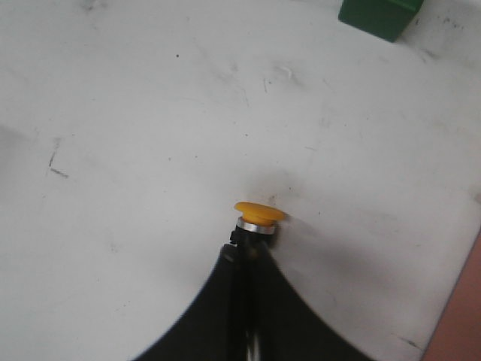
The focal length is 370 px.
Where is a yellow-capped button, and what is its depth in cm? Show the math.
Position in the image: (259, 214)
Endpoints: (235, 208), (280, 220)
Span in the image = √((280 − 235)² + (220 − 208)²) = 47 px
Physical span ≈ 3.4 cm
Distance = focal length × physical span / span in the image = 370 × 3.4 / 47 = 26.8 cm
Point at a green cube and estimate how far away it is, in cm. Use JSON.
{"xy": [383, 18], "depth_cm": 26.7}
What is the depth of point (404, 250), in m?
0.29
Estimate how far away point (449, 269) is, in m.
0.28
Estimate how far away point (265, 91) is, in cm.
30.1
